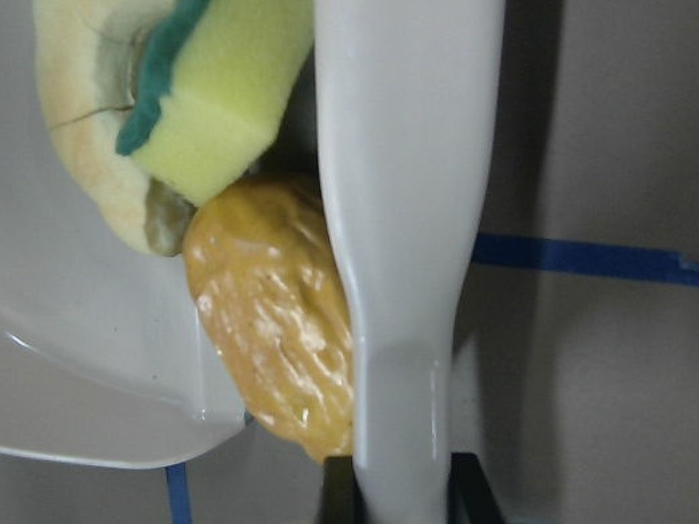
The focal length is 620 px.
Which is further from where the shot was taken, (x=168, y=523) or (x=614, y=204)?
(x=168, y=523)

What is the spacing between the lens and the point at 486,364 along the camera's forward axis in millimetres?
199

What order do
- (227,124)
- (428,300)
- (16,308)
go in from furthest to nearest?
(16,308) > (227,124) > (428,300)

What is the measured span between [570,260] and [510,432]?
63 mm

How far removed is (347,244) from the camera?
134 millimetres

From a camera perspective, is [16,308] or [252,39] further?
[16,308]

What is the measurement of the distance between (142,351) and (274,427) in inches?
3.43

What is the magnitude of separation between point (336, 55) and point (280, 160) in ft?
0.230

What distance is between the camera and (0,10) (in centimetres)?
21.2

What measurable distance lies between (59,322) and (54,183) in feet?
0.193

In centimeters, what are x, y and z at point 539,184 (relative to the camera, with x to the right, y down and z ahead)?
(5.4, -2.2, 17.5)

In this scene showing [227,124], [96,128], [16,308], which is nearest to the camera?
[227,124]

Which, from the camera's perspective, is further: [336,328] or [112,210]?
[112,210]

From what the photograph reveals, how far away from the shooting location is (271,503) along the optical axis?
24.9cm

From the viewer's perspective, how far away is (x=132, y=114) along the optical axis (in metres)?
0.170

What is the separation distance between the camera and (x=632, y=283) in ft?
0.576

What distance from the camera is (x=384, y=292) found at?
0.439 ft

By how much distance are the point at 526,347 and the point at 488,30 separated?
10.3 cm

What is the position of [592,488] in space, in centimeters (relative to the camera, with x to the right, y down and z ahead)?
(8.0, 7.5, 20.1)

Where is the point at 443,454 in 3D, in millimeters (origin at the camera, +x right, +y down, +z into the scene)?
(21, 44, 139)

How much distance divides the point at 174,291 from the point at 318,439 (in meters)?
0.088

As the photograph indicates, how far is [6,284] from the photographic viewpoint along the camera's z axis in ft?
0.840

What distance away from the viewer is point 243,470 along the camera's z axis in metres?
0.248
